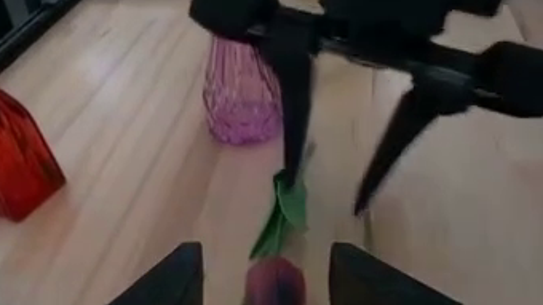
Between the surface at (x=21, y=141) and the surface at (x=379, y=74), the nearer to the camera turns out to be the surface at (x=21, y=141).
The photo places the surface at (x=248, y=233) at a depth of 12.9in.
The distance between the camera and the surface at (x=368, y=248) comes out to 12.3in.
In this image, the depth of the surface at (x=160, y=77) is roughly 19.9in.
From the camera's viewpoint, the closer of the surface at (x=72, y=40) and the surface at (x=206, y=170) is the surface at (x=206, y=170).
